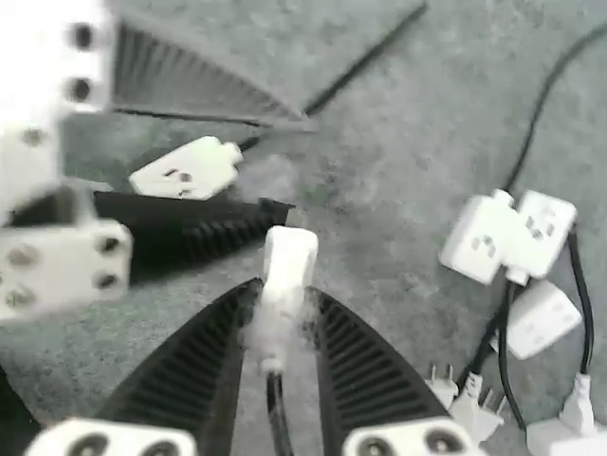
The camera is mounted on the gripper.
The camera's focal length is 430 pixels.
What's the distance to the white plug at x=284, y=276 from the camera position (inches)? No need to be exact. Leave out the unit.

5

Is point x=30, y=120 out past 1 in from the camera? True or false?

True

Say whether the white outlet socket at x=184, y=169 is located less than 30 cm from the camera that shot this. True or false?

True

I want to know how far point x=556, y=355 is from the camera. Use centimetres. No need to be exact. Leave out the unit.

30

